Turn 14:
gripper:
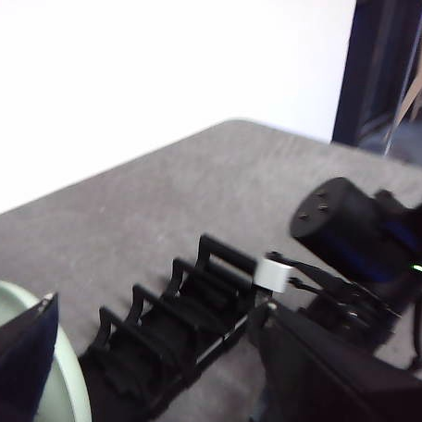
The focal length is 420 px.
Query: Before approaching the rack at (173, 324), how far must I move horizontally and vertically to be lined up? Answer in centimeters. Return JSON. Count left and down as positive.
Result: {"left_cm": -1.9, "down_cm": 21.7}
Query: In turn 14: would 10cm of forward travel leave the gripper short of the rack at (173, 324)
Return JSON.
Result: {"value": true}
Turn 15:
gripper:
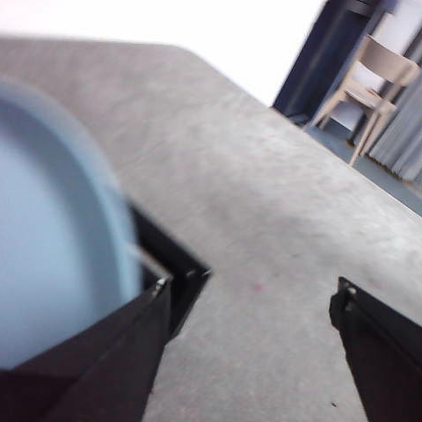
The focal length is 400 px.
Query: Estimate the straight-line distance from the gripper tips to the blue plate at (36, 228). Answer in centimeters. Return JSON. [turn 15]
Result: {"value_cm": 15.0}
